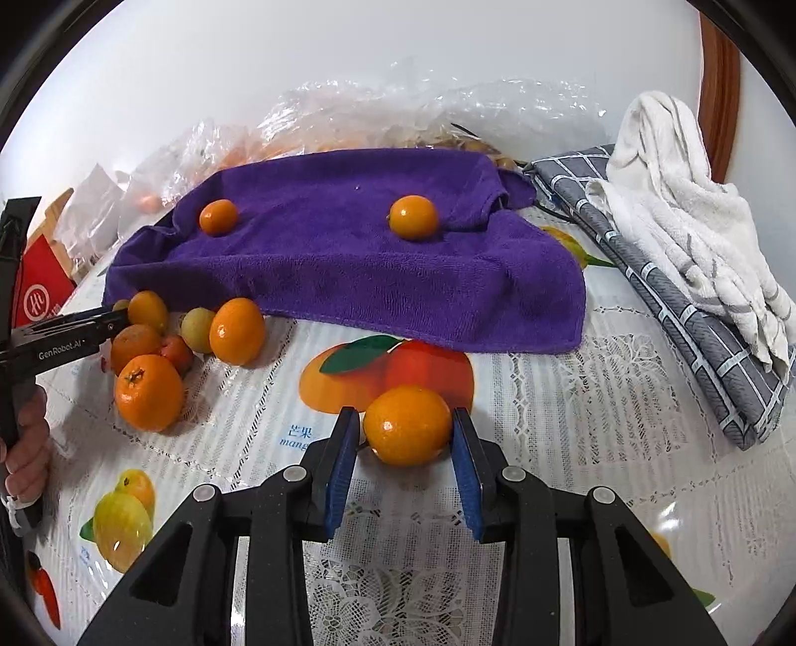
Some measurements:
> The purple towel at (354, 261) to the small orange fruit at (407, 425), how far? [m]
I'd say 0.084m.
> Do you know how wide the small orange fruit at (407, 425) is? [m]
Somewhere near 0.032m.
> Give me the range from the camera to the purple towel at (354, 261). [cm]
14.5cm or so.
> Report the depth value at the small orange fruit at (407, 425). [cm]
About 10.1cm.
